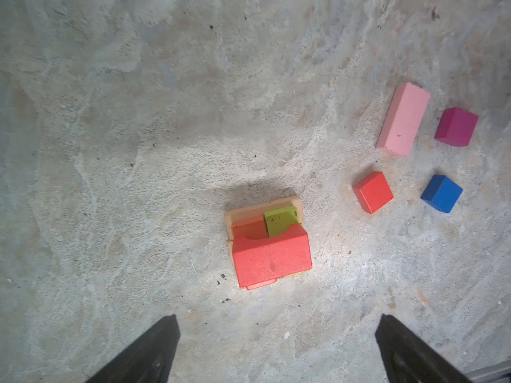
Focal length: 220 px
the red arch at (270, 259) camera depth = 6.6 in
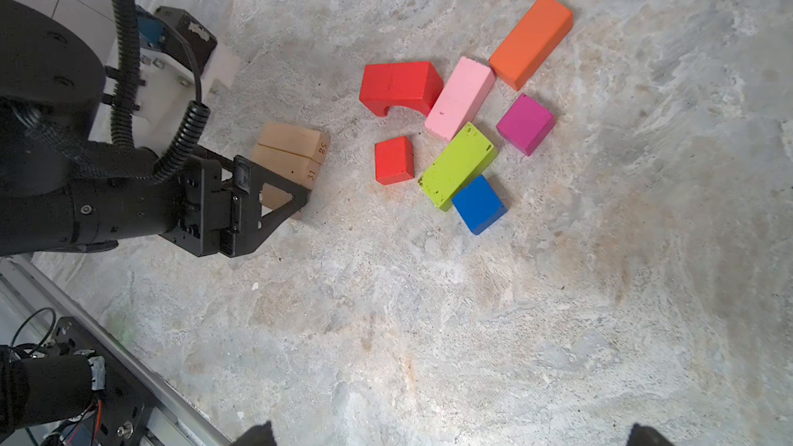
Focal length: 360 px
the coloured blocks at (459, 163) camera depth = 10.8 in
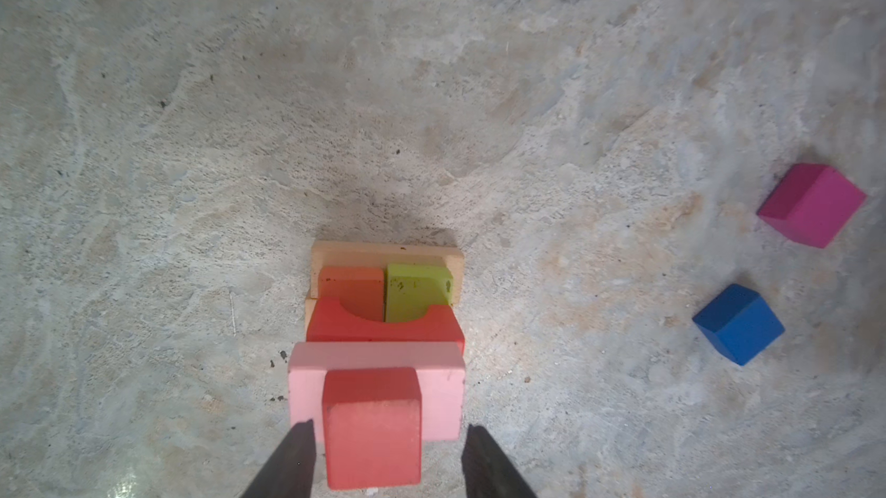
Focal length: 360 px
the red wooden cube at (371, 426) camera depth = 4.1 in
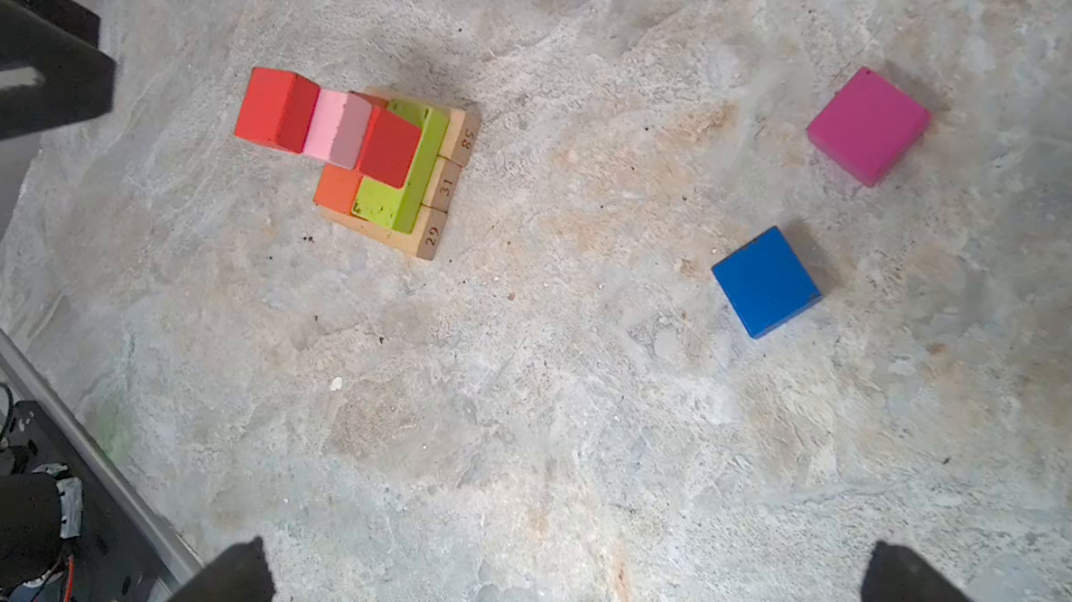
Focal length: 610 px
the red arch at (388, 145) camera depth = 11.1 in
